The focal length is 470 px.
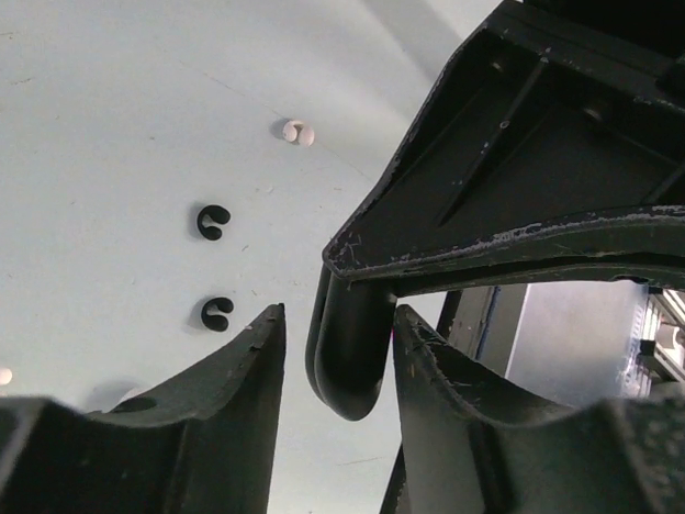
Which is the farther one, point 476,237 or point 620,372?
point 620,372

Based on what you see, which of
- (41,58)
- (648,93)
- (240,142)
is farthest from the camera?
(240,142)

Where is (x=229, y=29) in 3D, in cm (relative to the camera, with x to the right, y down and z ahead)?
(-9.1, -18.5, 38.2)

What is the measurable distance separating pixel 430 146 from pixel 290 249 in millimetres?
287

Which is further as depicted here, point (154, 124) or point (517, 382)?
point (517, 382)

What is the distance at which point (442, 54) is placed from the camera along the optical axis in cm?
54.5

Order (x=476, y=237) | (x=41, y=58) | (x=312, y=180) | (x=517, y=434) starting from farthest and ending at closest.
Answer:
(x=312, y=180)
(x=41, y=58)
(x=476, y=237)
(x=517, y=434)

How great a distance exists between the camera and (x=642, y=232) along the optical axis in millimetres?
97

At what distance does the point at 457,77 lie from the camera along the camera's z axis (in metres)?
0.13

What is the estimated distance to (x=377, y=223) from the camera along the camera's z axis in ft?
0.45

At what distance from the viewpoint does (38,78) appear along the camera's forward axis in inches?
11.81

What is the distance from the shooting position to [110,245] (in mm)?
323

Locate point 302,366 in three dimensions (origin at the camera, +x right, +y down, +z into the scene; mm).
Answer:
(-35, 96, 415)

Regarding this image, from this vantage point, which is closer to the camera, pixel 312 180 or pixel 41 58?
pixel 41 58

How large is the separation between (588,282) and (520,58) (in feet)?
2.36

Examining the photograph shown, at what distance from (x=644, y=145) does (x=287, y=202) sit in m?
0.33

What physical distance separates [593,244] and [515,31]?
56mm

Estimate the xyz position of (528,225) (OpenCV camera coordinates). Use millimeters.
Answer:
(43, -7, 109)

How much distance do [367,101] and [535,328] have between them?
1.267 ft

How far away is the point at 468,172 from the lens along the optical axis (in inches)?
4.79

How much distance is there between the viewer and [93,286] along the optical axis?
31.6 cm

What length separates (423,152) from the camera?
0.14m

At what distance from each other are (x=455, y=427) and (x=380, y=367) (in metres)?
0.09
